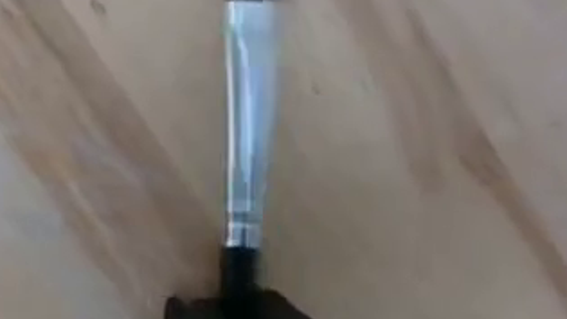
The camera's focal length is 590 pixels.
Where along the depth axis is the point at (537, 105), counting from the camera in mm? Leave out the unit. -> 103
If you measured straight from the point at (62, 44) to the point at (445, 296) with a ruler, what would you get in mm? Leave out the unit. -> 78
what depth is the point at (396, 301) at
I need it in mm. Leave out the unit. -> 104
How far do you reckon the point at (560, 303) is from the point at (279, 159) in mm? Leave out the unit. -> 56
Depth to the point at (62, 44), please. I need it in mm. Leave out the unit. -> 93
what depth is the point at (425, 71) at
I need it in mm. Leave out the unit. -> 99
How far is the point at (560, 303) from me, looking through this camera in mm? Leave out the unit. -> 109
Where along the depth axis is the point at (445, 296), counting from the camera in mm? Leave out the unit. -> 105
